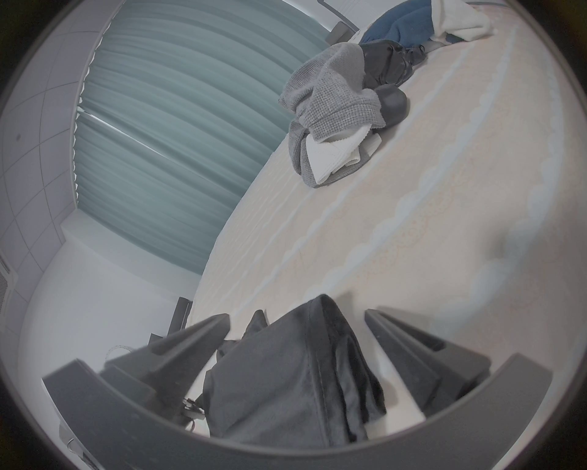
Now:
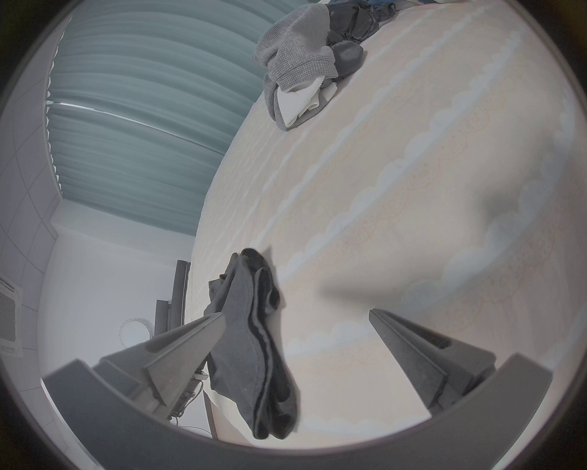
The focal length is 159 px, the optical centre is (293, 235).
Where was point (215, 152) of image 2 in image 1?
[232, 196]
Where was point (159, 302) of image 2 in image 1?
[153, 336]
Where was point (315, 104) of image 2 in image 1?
[356, 159]
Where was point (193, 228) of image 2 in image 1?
[200, 267]
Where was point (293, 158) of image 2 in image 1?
[327, 225]
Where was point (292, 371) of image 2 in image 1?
out of view
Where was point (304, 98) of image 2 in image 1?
[344, 151]
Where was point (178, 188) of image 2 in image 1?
[190, 226]
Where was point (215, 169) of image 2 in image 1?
[229, 212]
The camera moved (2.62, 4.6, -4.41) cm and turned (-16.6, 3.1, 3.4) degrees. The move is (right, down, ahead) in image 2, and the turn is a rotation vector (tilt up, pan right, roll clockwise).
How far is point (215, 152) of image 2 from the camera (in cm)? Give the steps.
Match in image 1: (232, 196)
Lens distortion: too large to triangulate
Estimated depth ≈ 135.7 cm
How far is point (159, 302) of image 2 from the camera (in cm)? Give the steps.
Match in image 1: (153, 336)
Lens distortion: too large to triangulate
Estimated depth ≈ 163.3 cm
